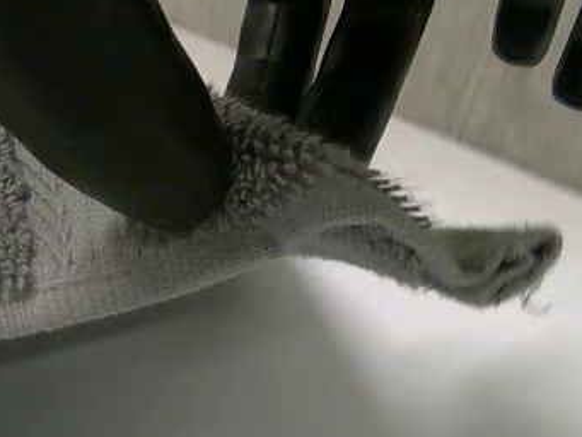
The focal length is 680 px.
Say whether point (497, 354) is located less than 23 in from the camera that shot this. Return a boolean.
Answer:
True
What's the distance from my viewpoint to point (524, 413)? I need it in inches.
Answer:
10.1 in
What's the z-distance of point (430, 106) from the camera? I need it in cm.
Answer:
64.0 cm
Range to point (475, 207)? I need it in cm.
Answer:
46.0 cm
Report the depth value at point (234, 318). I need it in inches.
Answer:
11.2 in
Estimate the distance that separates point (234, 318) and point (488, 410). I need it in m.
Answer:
0.110 m
